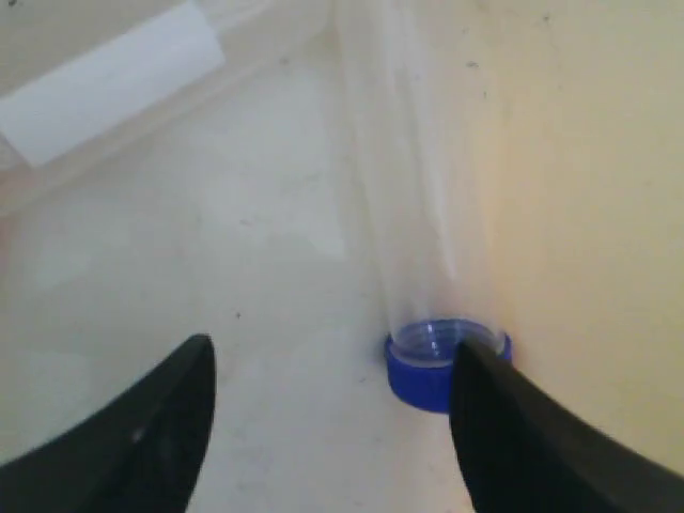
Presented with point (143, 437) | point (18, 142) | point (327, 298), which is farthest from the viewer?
point (327, 298)

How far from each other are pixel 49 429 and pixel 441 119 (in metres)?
0.130

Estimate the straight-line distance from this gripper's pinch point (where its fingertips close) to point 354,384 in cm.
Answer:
3.6

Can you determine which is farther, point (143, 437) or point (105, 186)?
point (105, 186)

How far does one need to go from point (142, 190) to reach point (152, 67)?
0.096 ft

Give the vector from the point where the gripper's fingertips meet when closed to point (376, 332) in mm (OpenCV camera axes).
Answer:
(11, -3, 33)

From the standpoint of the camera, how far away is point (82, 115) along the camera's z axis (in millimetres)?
123

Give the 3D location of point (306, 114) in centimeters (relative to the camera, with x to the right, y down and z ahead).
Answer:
(-0.9, -3.1, 13.8)

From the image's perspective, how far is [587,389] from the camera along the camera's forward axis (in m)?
0.188

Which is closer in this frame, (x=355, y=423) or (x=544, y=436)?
(x=544, y=436)

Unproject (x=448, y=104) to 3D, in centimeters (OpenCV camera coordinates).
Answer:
(3.1, -3.7, 15.2)

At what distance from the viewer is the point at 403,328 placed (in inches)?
6.07

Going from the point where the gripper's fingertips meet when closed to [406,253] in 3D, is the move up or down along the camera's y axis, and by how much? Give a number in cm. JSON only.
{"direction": "up", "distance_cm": 2.6}

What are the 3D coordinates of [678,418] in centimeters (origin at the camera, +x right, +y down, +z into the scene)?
(13.4, 7.3, 21.0)

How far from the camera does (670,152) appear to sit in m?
0.186

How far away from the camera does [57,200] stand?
124 millimetres

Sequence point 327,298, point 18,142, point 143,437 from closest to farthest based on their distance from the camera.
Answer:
point 143,437, point 18,142, point 327,298

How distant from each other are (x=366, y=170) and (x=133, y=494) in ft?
0.321

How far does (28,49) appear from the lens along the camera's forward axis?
11.7cm

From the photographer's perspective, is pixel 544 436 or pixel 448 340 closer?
pixel 544 436

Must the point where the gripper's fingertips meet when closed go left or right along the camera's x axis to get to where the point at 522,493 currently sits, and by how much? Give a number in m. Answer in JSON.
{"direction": "right", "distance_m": 0.029}

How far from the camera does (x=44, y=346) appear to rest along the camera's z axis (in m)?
0.127

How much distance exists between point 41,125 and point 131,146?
0.76 inches

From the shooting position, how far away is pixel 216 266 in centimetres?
13.7

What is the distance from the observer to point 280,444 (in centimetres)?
14.9
